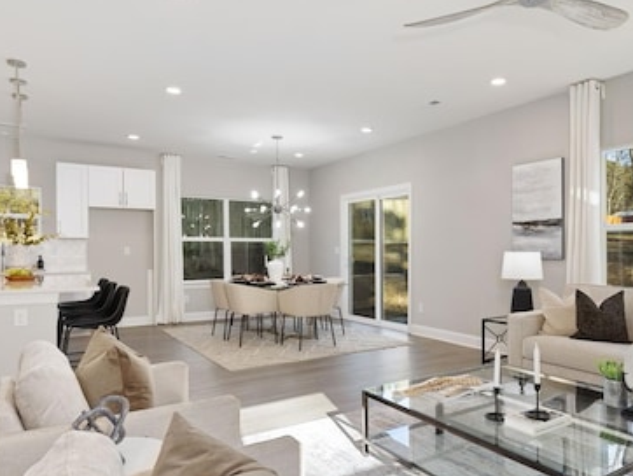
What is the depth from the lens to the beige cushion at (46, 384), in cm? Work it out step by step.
Edge pixels: (42, 340), (42, 428)
Real size parallel to the image plane ~ 31.2 cm
Size in the image = 428 - 340 = 88 px
Focal length ~ 500 px
Distance from the camera = focal length * real size / size in the image = 500 * 31.2 / 88 = 177.3 cm
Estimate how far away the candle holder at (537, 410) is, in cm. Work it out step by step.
Edge pixels: (537, 383), (537, 421)
Real size parallel to the image plane ~ 18.9 cm
Size in the image = 421 - 383 = 38 px
Distance from the camera = focal length * real size / size in the image = 500 * 18.9 / 38 = 248.7 cm
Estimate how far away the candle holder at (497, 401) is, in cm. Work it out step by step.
Edge pixels: (500, 387), (491, 421)
Real size parallel to the image plane ~ 18.2 cm
Size in the image = sqrt((500 - 491)**2 + (421 - 387)**2) = 35 px
Distance from the camera = focal length * real size / size in the image = 500 * 18.2 / 35 = 260.0 cm
